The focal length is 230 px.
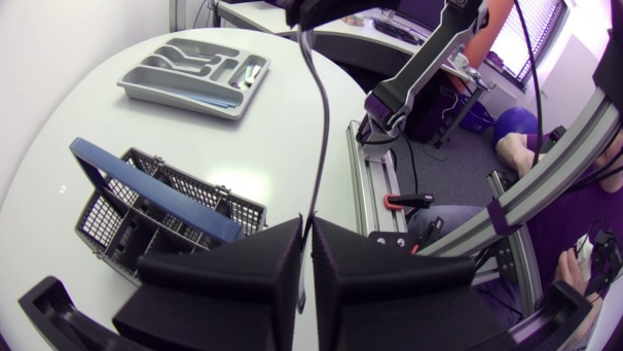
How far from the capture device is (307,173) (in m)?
0.460

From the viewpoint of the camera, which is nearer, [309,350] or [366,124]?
[309,350]

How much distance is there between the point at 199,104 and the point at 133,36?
29.82 inches

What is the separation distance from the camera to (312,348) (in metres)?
0.276

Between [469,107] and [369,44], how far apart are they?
3.865 feet

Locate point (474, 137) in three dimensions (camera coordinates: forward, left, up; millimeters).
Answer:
(2248, -1933, 416)

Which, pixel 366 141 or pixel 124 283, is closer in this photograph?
pixel 124 283

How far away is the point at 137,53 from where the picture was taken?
0.566 metres

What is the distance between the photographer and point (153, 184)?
14.1 centimetres

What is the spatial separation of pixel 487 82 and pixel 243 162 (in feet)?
10.496

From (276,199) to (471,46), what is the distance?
2.294m

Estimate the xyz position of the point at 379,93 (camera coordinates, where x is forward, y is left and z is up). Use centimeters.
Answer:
(40.2, -12.8, 15.1)

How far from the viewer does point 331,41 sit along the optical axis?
6.850 feet

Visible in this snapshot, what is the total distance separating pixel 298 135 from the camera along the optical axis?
0.512 m

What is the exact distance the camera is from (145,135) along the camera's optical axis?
1.328ft

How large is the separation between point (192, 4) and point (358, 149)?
4.542 ft

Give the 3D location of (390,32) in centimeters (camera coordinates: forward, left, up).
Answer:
(126.6, -52.8, 93.2)

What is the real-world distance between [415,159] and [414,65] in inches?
58.41

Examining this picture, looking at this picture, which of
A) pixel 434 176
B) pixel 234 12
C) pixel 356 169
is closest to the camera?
pixel 356 169

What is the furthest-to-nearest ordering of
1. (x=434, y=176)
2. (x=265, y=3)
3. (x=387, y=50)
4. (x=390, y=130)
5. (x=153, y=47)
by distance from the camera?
(x=387, y=50) → (x=434, y=176) → (x=265, y=3) → (x=153, y=47) → (x=390, y=130)

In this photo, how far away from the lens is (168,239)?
0.819 feet

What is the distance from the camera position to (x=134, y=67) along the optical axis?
435 millimetres

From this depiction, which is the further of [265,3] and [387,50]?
[387,50]
